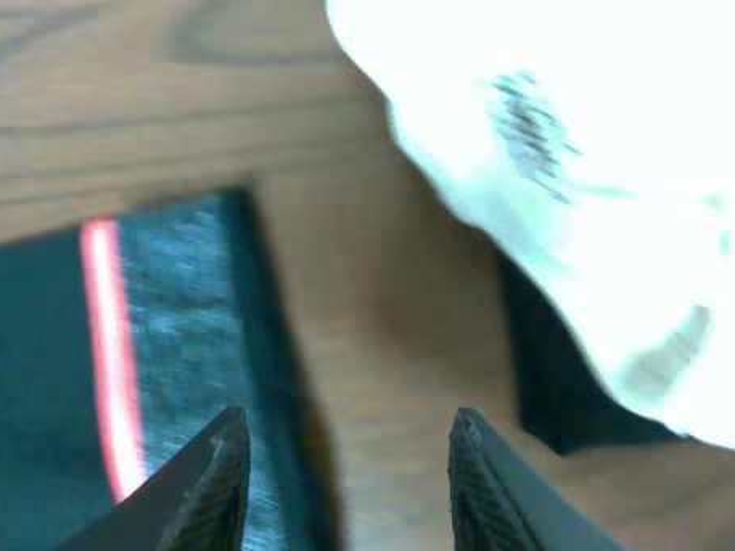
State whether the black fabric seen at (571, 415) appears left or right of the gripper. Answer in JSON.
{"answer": "right"}
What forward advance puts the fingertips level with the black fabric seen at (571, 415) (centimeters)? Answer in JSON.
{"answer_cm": 5.7}
